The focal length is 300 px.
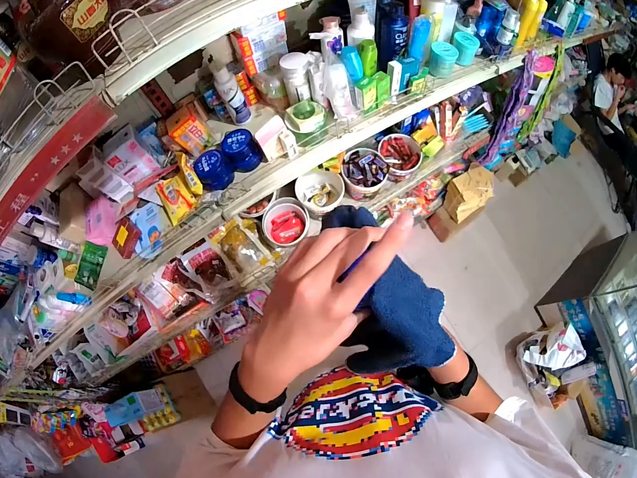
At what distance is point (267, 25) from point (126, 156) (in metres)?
0.417

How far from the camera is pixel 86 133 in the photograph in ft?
0.800

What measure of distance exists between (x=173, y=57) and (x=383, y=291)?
0.328 metres

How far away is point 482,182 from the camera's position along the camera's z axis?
132.1cm

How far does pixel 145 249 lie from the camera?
1.943ft

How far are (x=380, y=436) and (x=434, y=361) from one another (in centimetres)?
10.0

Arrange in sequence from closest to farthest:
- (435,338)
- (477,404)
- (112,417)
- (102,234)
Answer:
(435,338)
(477,404)
(102,234)
(112,417)

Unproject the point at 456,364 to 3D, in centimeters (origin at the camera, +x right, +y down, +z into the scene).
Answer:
(16.5, 15.0, 30.9)

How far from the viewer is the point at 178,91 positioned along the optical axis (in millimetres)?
603

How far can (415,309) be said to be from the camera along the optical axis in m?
0.264

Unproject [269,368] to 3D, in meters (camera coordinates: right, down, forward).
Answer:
(-0.047, 0.124, 0.268)

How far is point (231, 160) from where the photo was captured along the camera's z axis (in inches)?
23.43

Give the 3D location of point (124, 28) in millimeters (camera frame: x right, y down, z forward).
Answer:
(-275, -303, 279)

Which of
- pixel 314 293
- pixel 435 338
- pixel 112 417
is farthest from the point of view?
pixel 112 417

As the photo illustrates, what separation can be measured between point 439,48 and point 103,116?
74.8cm

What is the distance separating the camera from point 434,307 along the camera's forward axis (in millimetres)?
278

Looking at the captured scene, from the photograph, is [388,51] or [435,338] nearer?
[435,338]

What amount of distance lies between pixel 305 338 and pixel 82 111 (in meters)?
0.327

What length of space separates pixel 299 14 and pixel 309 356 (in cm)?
72.8

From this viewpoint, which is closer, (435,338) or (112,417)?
(435,338)

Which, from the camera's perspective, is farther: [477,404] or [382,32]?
[382,32]

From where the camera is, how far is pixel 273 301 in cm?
27.1

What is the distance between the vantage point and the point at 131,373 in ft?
4.061
